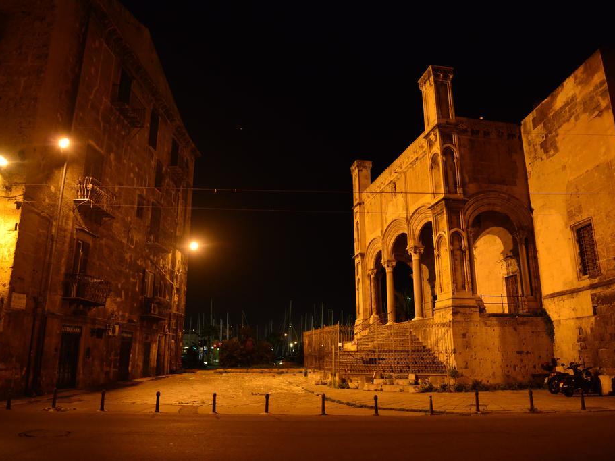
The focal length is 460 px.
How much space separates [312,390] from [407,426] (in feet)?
31.4

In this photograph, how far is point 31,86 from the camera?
1713 centimetres

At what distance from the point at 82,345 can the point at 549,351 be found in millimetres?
19445

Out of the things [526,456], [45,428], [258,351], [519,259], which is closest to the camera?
[526,456]

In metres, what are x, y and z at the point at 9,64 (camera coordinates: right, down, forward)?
(-11.43, -6.36, 17.48)

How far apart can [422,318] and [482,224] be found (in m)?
6.34

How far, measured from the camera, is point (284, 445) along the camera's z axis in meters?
7.58

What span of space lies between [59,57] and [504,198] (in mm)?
20157

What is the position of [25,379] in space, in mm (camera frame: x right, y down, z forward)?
(-9539, 5045, 15416)

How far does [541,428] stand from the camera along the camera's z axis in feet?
30.6

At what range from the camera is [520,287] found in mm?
22804

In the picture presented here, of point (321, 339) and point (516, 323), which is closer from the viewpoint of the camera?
point (516, 323)

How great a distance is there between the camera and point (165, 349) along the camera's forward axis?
2815 cm

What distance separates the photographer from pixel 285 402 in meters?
15.0

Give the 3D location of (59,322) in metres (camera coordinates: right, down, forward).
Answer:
(-9.43, 3.50, 17.37)

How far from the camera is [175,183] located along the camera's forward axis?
101 ft

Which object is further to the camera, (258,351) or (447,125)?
(258,351)

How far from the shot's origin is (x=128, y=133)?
23.5 metres

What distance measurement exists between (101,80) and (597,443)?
22.1 m

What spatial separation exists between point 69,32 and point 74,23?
2.08 ft

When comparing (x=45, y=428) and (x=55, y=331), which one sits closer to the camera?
(x=45, y=428)

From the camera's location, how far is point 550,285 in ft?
65.0

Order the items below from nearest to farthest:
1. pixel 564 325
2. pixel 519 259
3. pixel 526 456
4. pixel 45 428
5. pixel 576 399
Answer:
pixel 526 456 < pixel 45 428 < pixel 576 399 < pixel 564 325 < pixel 519 259
